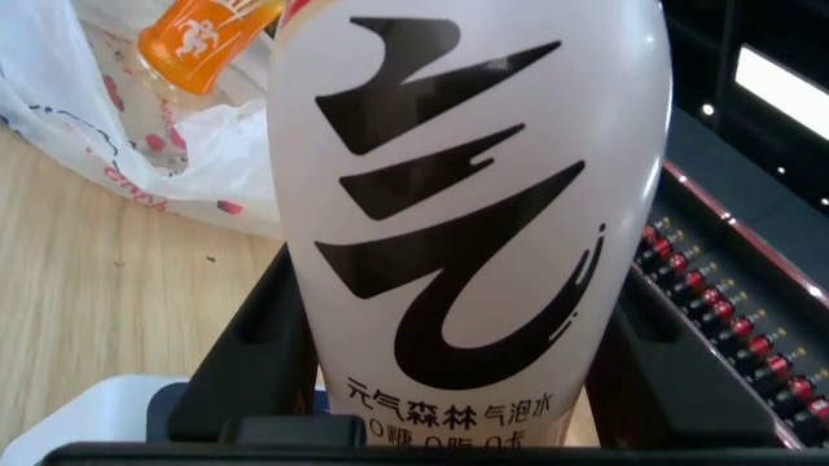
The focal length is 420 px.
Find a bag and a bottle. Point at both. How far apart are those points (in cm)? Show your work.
Bag: pixel (58, 104), depth ≈ 22.1 cm
Bottle: pixel (464, 194), depth ≈ 5.9 cm
Offset in the image plane ≈ 20.2 cm
Depth offset = 22.1 - 5.9 = 16.2 cm
Distance = √(offset in the image plane² + depth offset²) = √(20.2² + 16.2²) = 25.9 cm
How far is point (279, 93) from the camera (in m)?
0.063
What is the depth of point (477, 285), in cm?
6.5
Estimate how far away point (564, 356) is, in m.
0.075
